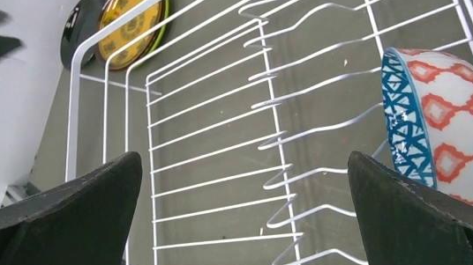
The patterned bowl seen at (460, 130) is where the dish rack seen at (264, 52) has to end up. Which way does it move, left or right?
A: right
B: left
A
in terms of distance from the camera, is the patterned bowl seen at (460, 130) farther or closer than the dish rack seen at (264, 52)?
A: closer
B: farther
A
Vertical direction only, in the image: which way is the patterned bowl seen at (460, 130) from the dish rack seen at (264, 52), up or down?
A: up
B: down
B
